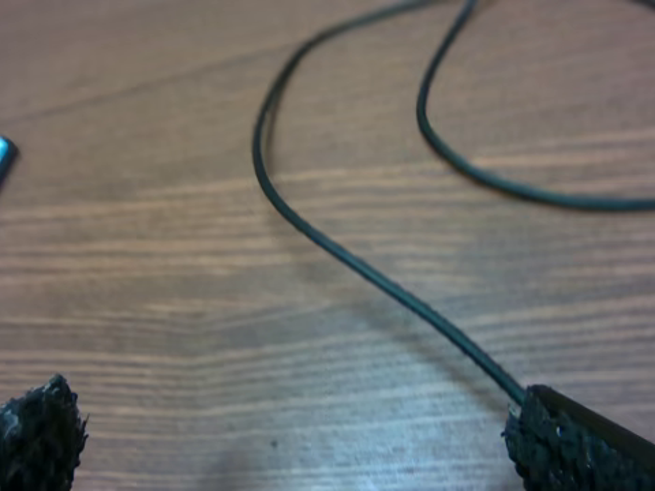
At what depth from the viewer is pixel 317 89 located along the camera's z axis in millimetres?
254

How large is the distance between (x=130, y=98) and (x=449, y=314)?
24.2 centimetres

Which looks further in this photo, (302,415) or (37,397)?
(302,415)

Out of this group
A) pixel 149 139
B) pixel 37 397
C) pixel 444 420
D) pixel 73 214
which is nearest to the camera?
pixel 37 397

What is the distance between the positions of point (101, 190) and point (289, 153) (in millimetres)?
106

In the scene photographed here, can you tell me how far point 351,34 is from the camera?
0.920 ft

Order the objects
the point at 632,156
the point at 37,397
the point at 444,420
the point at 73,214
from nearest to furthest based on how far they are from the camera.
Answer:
the point at 37,397 → the point at 444,420 → the point at 632,156 → the point at 73,214

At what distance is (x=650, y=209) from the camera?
17.6 centimetres

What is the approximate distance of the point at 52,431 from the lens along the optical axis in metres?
0.08

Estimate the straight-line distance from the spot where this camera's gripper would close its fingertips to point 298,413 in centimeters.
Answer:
6.3

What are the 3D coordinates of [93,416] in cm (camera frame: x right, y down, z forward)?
(-8.9, 6.5, 16.3)

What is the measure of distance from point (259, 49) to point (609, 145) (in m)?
0.21

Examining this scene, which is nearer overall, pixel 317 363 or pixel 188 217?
pixel 317 363

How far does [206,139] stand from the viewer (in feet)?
0.80

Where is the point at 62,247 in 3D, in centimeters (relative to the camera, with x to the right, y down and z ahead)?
(-13.4, 0.1, 21.6)

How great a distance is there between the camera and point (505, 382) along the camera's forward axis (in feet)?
0.46

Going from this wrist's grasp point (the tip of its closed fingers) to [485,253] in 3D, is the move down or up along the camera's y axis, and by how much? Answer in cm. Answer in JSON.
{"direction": "up", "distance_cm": 3.1}

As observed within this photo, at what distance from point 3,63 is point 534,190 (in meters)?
0.41

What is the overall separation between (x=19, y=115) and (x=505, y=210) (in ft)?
1.04

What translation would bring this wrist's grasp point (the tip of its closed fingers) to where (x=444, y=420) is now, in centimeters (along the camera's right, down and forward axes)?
(4.2, 2.2, 4.9)

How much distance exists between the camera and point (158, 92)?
28.1 centimetres

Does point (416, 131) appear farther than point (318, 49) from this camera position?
No

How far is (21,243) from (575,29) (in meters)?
0.32

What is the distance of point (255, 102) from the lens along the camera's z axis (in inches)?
10.11

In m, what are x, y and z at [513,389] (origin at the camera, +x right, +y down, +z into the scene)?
(0.057, 0.045, 0.139)

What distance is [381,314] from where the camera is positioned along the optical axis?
16.9 centimetres

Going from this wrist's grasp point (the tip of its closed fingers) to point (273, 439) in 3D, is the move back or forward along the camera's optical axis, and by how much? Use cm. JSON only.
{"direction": "forward", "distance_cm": 5.4}
